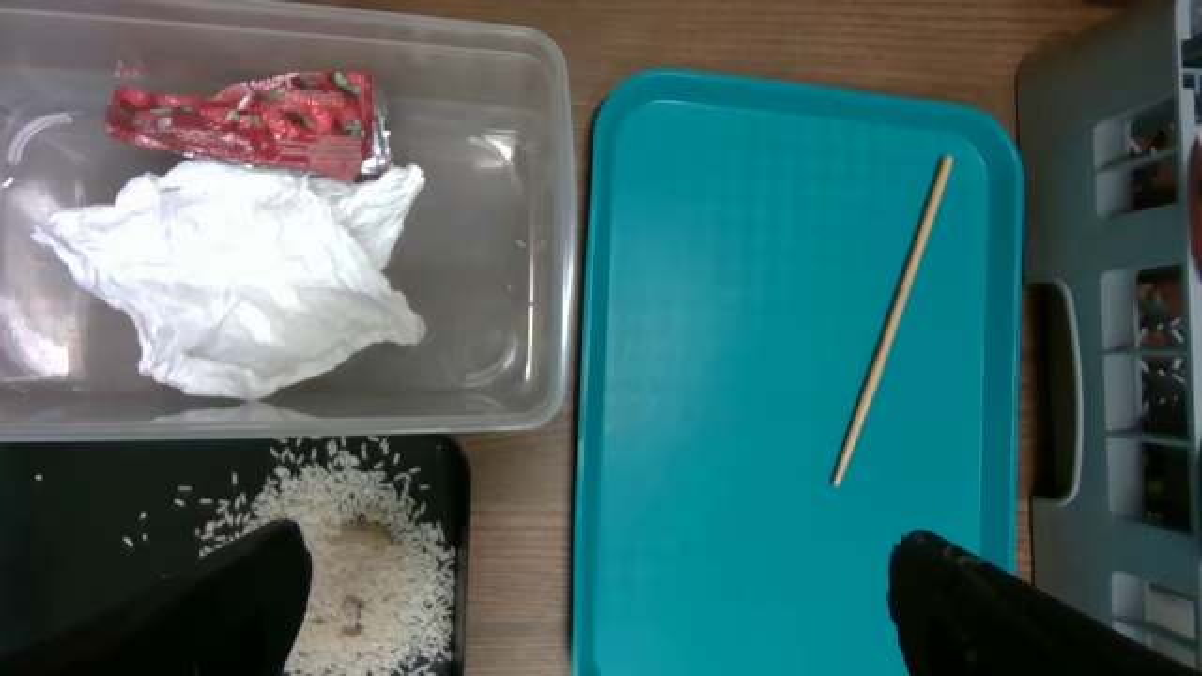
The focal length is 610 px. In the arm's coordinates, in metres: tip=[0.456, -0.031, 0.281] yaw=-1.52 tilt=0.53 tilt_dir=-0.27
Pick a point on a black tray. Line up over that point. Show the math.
Black tray: at (72, 571)
Going straight down, the gripper lands at: (521, 427)
Gap right in the image ≈ -0.241 m
Gap up in the image ≈ -0.086 m
Image right, in the arm's axes = (cos(yaw), sin(yaw)) = (cos(-1.52), sin(-1.52)) = (0.051, -0.999)
Image up, in the arm's axes = (-sin(yaw), cos(yaw)) = (0.999, 0.051)
Move = gap right × image right + gap up × image up = -0.241 × (0.051, -0.999) + (-0.086) × (0.999, 0.051) = (-0.098, 0.236) m
Target = tip + move = (0.456, -0.031) + (-0.098, 0.236) = (0.358, 0.205) m
Distance to move = √((-0.098)² + 0.236²) = 0.256 m
Lined up before moving (within 0.02 m)? 0.256 ≥ 0.02, so no
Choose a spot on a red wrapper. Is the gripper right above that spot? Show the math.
Red wrapper: at (290, 121)
Going straight down, the gripper lands at: (521, 427)
Gap right in the image ≈ -0.121 m
Gap up in the image ≈ 0.157 m
Image right, in the arm's axes = (cos(yaw), sin(yaw)) = (cos(-1.52), sin(-1.52)) = (0.051, -0.999)
Image up, in the arm's axes = (-sin(yaw), cos(yaw)) = (0.999, 0.051)
Move = gap right × image right + gap up × image up = -0.121 × (0.051, -0.999) + 0.157 × (0.999, 0.051) = (0.151, 0.129) m
Target = tip + move = (0.456, -0.031) + (0.151, 0.129) = (0.607, 0.098) m
Distance to move = √(0.151² + 0.129²) = 0.199 m
Lined up (within 0.02 m)? 0.199 ≥ 0.02, so no
